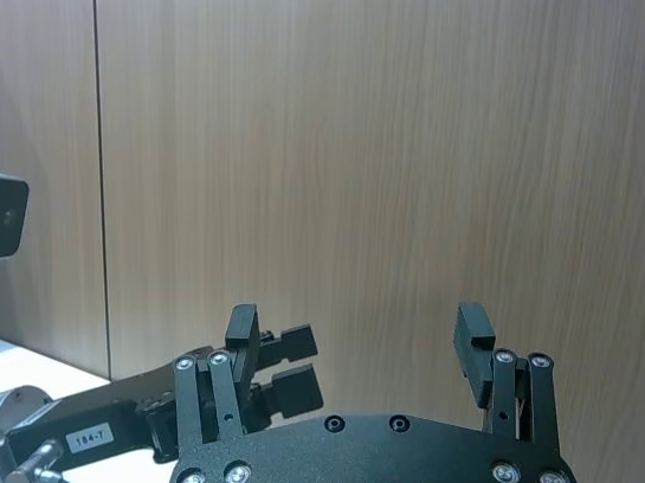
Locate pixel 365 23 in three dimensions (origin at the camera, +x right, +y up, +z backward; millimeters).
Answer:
(40, 205, -440)

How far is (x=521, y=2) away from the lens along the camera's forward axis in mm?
381

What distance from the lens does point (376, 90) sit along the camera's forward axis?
44.3cm

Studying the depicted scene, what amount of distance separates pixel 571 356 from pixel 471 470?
0.338 meters

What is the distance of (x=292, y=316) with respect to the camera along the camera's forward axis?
50.9 centimetres

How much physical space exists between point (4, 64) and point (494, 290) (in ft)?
2.462

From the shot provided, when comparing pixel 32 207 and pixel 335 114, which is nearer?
pixel 335 114

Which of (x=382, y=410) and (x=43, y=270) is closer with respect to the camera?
(x=382, y=410)

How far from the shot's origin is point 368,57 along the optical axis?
1.452 ft

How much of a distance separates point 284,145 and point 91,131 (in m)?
0.305

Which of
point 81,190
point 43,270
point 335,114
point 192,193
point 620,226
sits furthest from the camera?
point 43,270

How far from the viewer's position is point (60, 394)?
0.670m

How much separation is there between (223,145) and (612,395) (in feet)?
1.487

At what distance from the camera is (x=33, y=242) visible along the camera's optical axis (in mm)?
723

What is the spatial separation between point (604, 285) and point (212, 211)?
40.6 centimetres

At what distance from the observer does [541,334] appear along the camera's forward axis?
39.9 cm

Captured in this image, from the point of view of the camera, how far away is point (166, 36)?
548mm

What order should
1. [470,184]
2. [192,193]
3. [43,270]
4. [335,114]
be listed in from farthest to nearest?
[43,270], [192,193], [335,114], [470,184]

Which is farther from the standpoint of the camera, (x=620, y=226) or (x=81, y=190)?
(x=81, y=190)

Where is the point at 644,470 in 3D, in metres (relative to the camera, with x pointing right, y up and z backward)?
(0.266, -0.189, -0.372)

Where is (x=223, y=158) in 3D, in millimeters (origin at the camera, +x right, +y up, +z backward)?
(-113, 95, -533)

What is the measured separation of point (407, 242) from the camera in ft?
1.461

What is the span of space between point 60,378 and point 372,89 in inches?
25.25
